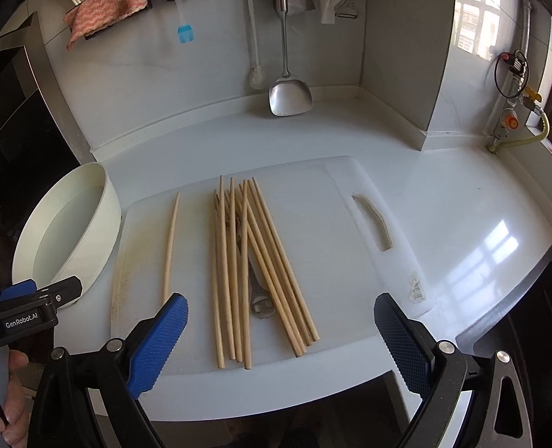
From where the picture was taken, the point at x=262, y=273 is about 9.8 inches away.
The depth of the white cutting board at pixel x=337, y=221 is 11.5 inches.
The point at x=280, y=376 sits 7.6 inches from the camera.
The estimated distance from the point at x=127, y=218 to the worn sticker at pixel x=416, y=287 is 17.0 inches.
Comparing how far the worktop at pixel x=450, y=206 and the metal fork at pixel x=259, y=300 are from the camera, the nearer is the metal fork.
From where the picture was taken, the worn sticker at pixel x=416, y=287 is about 9.1 inches away.
